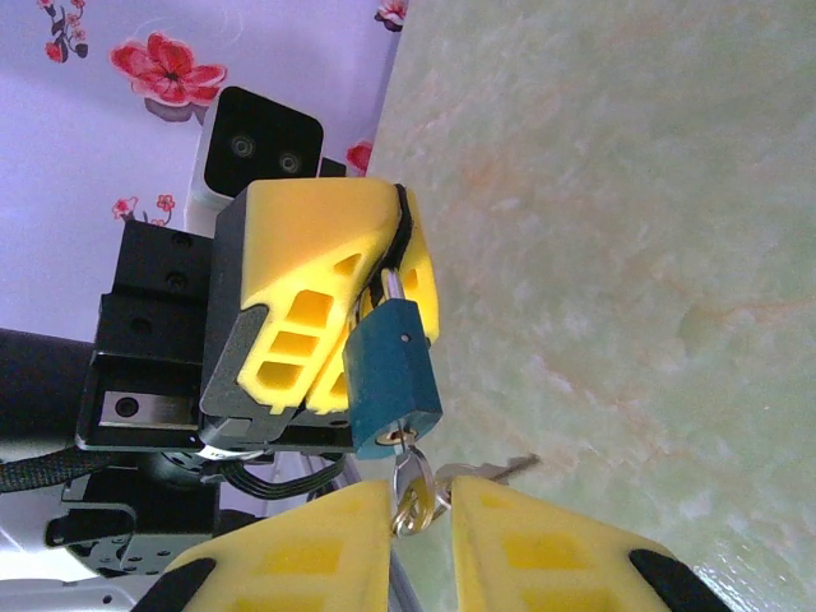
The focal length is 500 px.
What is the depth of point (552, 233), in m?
0.272
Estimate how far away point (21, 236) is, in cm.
54.5
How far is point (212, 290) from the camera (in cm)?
12.9
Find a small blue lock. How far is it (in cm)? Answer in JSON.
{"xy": [386, 357], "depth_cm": 10.0}
